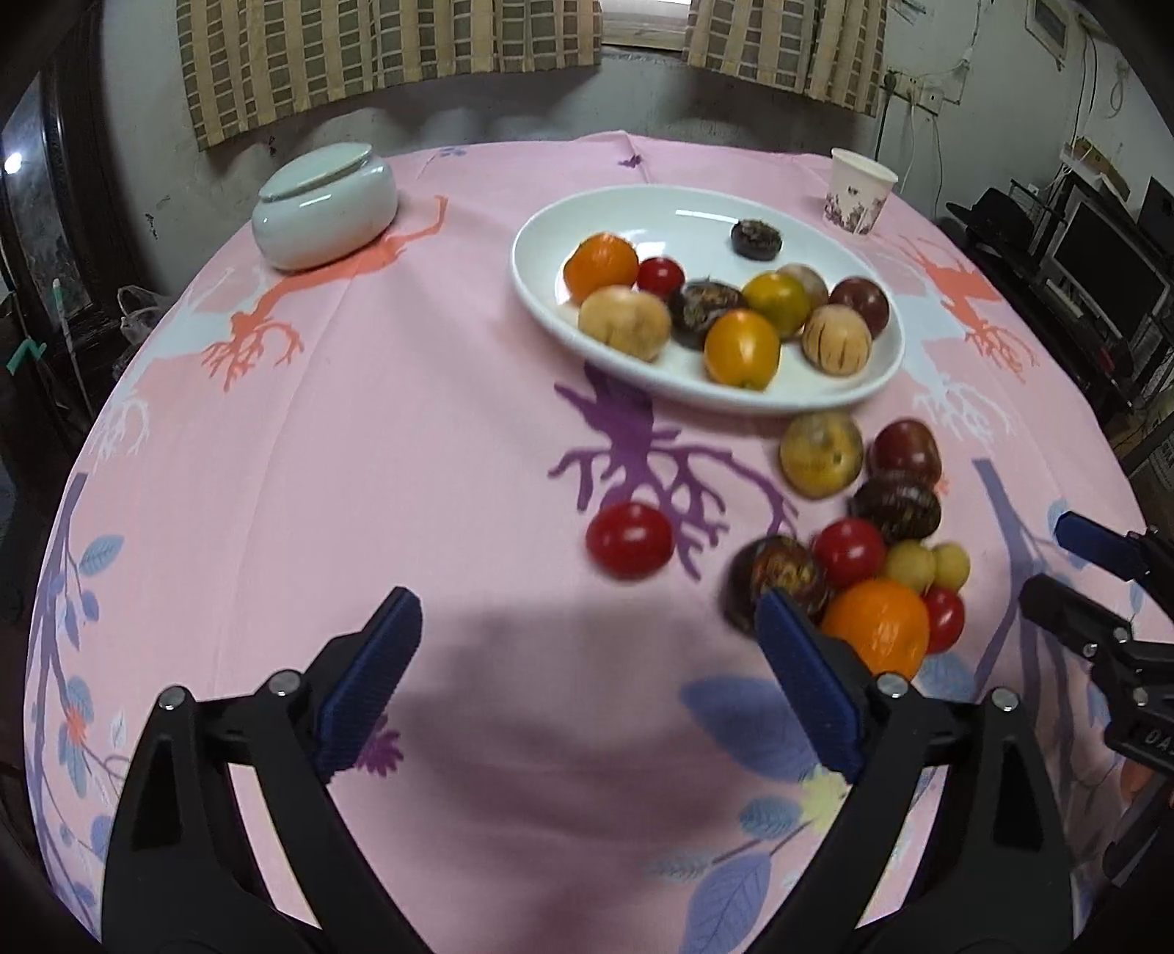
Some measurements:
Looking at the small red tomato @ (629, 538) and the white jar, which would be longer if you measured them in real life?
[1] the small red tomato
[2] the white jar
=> 2
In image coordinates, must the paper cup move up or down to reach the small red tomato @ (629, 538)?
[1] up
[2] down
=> 2
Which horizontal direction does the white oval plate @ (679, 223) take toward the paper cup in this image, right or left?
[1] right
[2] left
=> 1
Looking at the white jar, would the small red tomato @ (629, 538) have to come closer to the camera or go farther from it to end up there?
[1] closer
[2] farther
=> 2
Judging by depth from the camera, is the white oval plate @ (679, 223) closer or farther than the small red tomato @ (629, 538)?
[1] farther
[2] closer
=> 1
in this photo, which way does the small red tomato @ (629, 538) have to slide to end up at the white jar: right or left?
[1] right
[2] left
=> 2
